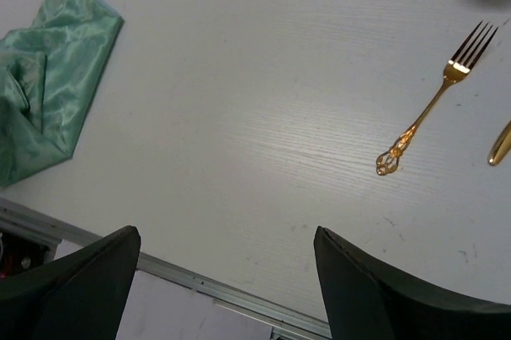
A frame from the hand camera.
Prompt: Looking at the image, is the gold fork at pixel column 455, row 73 situated on the gripper's left or right?
[1] right [2] left
Response: 1

Prompt: Looking at the image, is the aluminium rail at pixel column 223, row 287 situated on the gripper's left or right?
[1] left [2] right
Response: 1

